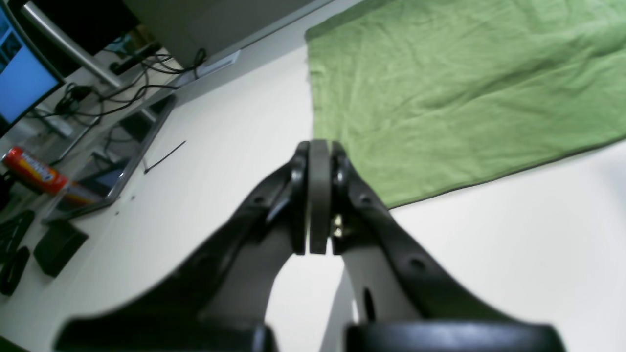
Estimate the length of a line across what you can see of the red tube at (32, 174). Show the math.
Actual size ≈ 5.8 cm
Opposite edges: (28, 182), (41, 162)
Size in pixels = √((41 - 28)² + (182 - 162)²) = 24 px
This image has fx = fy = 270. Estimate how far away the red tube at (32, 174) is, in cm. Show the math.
Distance = focal length × actual size / size in pixels = 270 × 5.8 / 24 = 65.2 cm
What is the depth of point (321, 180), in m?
0.095
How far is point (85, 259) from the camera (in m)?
0.430
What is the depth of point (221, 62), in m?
0.730
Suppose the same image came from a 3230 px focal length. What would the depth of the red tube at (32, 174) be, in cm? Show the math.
Distance = focal length × actual size / size in pixels = 3230 × 5.8 / 24 = 780.6 cm
